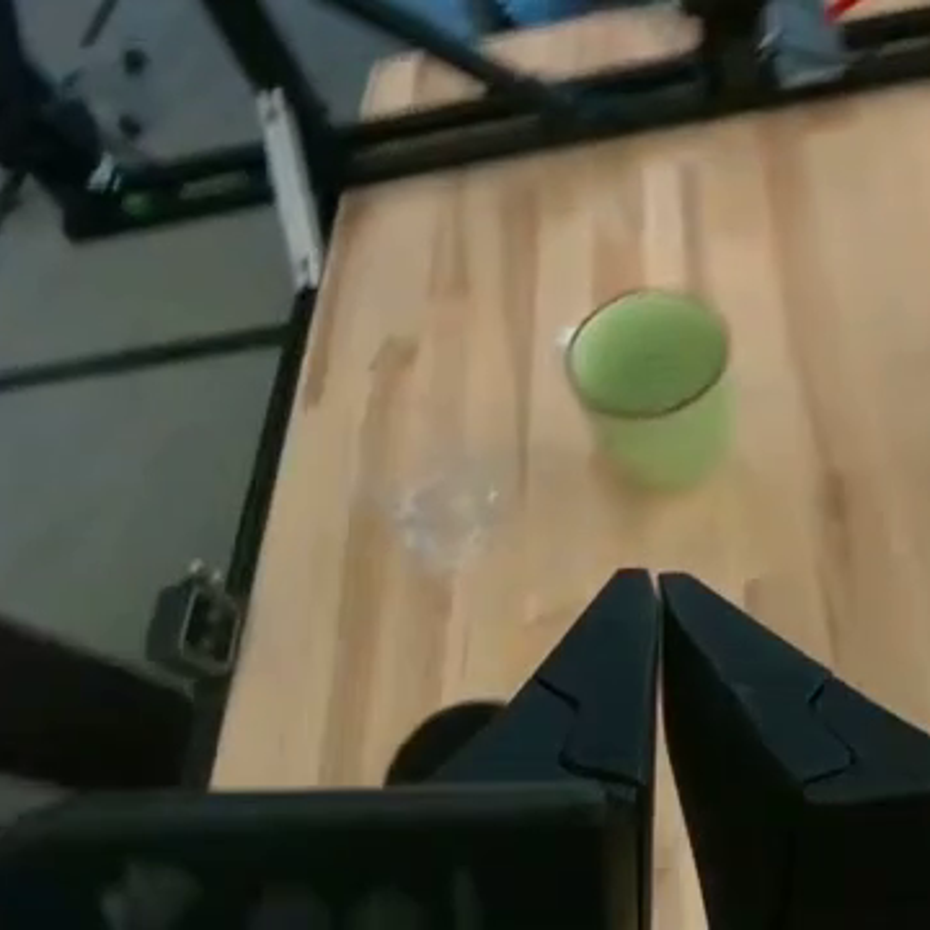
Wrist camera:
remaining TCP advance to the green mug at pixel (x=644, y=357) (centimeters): 37.3
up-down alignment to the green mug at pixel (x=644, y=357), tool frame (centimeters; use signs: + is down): 5.6
